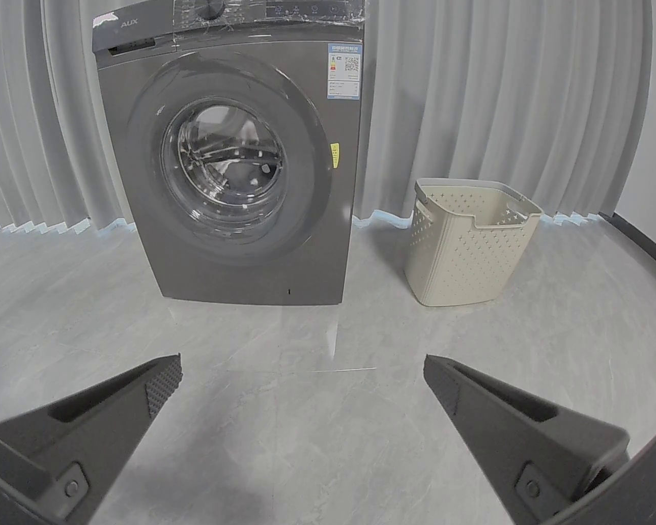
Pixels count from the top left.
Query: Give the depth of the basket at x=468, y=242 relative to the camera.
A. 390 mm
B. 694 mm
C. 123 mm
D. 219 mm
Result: B
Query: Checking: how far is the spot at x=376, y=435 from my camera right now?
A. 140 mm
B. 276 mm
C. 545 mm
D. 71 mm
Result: C
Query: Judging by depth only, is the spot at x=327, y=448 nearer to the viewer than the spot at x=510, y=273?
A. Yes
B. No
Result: A
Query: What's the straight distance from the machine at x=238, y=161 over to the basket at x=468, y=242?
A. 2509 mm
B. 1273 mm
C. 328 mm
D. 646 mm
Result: D
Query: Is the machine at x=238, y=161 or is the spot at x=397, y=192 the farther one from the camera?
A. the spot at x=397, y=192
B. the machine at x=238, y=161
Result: A
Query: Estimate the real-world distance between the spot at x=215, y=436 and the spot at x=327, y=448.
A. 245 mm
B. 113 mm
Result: A
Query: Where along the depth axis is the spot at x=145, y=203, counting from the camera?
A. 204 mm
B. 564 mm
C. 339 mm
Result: B
